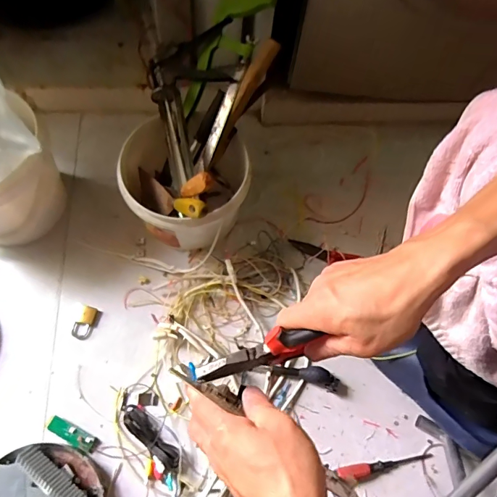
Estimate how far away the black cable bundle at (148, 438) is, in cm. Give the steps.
Edges: (124, 407), (179, 465)
True span across the line of sight ~ 13.1 cm
Apparent span = sqrt((179 - 124)**2 + (465 - 407)**2) = 80 px
Focal length ~ 410 px
Distance from the camera = focal length * true span / apparent span = 410 * 13.1 / 80 = 67.1 cm
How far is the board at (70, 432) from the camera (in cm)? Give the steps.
Edges: (49, 420), (95, 449)
True span across the line of sight ~ 8.9 cm
Apparent span = sqrt((95 - 49)**2 + (449 - 420)**2) = 54 px
Distance from the camera = focal length * true span / apparent span = 410 * 8.9 / 54 = 67.6 cm
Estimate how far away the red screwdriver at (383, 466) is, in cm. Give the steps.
Edges: (335, 472), (432, 456)
True span across the line of sight ~ 16.2 cm
Apparent span = sqrt((432 - 335)**2 + (472 - 456)**2) = 98 px
Distance from the camera = focal length * true span / apparent span = 410 * 16.2 / 98 = 67.8 cm
